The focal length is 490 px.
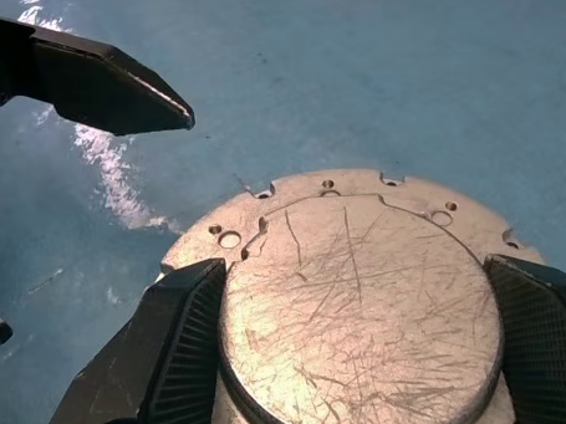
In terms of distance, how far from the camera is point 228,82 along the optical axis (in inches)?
9.01

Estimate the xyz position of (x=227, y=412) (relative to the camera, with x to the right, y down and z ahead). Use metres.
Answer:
(-0.010, 0.035, 0.087)

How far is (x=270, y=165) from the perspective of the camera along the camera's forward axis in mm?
190

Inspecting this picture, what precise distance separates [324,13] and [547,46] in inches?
4.45

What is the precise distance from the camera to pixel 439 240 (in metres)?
0.10

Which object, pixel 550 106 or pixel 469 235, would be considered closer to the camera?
pixel 469 235

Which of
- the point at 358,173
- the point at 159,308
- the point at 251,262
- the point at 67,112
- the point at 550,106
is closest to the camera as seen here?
the point at 159,308

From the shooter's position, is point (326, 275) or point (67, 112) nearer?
point (326, 275)

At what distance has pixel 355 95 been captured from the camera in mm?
214

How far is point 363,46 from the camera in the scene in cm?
23.8

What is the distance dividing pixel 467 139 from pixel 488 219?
3.29 inches

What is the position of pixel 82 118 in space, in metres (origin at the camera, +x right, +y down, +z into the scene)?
(-0.064, -0.030, 0.160)

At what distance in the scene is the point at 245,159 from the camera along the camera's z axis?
19.3 cm

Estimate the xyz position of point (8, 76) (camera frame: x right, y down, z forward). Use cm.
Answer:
(-8.5, -4.2, 15.3)

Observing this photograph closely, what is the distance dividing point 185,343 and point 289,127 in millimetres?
139

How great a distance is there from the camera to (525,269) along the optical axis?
0.289 feet

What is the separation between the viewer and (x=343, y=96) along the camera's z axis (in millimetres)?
215

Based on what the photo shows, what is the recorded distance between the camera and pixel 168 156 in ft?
0.65

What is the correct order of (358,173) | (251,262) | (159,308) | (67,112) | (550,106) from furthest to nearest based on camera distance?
1. (550,106)
2. (67,112)
3. (358,173)
4. (251,262)
5. (159,308)

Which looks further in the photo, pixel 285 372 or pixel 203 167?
pixel 203 167

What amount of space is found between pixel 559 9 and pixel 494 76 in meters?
0.07

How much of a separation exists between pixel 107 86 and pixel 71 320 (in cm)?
7.2

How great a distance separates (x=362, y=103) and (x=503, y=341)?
142 mm
